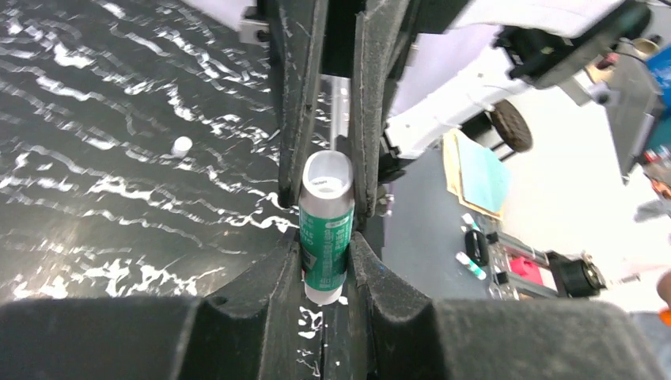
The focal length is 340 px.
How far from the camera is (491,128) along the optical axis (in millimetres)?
1879

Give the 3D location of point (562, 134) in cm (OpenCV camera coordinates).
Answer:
(135.6, -34.0, 197.0)

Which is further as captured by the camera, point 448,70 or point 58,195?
point 448,70

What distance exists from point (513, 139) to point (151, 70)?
1.725 meters

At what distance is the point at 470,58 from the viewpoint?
756mm

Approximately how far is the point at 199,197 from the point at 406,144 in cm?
30.9

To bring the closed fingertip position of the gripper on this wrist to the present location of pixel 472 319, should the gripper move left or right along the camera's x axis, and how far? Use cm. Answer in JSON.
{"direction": "right", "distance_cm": 1.6}

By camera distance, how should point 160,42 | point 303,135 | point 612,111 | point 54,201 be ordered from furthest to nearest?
point 612,111, point 160,42, point 54,201, point 303,135

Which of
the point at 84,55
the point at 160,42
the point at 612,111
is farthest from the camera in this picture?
the point at 612,111

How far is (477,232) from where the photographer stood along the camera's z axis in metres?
0.818

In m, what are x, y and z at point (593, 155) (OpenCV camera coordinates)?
(1.433, -0.205, 1.835)

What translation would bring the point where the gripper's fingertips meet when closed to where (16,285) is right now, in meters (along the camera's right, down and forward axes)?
(-0.293, 0.069, 0.169)

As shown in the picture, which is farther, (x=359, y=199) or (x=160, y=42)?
(x=160, y=42)

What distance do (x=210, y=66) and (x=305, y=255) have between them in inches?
21.70

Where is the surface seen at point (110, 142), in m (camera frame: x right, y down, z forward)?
(-0.276, -0.064, 0.427)

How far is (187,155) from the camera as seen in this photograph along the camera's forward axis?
0.483m

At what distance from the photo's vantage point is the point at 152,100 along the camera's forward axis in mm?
489

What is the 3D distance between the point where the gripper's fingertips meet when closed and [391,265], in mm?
509

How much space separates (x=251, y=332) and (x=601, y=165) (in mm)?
2286

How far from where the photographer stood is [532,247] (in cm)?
98.1

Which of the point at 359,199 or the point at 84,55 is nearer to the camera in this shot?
the point at 359,199

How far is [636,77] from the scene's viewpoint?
0.702m

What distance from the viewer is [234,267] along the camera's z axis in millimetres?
453

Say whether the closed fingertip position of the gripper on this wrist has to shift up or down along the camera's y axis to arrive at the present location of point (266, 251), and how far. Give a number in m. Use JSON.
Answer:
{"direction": "down", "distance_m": 0.065}

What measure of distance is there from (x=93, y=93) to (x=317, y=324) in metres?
0.434

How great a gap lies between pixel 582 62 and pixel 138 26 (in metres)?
0.611

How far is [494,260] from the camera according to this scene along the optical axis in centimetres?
83.5
